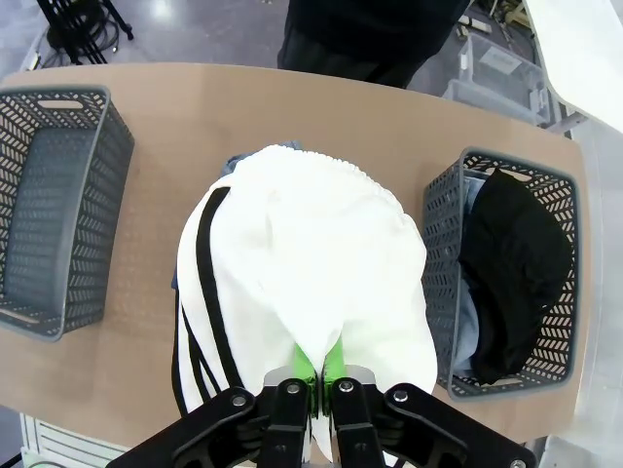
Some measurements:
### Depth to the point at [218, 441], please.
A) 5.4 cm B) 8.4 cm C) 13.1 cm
B) 8.4 cm

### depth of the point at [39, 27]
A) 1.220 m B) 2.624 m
A) 1.220 m

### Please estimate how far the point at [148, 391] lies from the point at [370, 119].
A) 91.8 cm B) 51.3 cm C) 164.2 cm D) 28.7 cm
B) 51.3 cm

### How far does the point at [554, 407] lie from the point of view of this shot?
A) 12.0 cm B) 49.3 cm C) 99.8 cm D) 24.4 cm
B) 49.3 cm

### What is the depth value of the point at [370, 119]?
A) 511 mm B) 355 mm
A) 511 mm

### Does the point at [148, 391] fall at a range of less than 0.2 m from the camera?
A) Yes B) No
B) No

